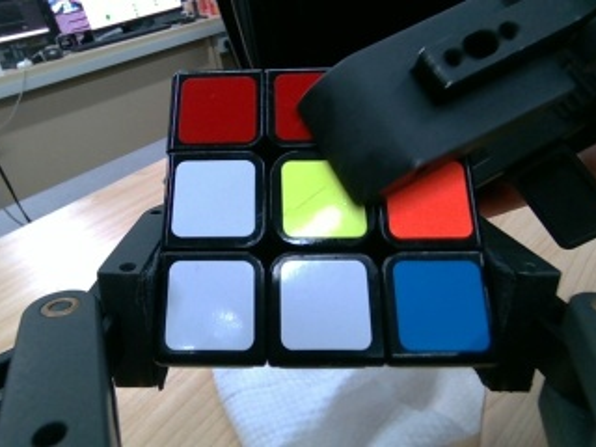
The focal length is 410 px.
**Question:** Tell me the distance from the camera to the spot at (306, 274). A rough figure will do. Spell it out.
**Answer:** Eight centimetres

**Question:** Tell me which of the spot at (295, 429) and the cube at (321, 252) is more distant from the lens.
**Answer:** The spot at (295, 429)

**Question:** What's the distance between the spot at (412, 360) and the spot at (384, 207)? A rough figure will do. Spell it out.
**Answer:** Three centimetres

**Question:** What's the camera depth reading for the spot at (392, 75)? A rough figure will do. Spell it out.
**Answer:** Seven centimetres

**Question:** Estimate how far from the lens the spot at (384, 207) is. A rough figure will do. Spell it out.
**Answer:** Eight centimetres

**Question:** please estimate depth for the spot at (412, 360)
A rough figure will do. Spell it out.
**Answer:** Seven centimetres

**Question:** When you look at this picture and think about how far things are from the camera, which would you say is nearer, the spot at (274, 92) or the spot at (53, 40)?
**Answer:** The spot at (274, 92)

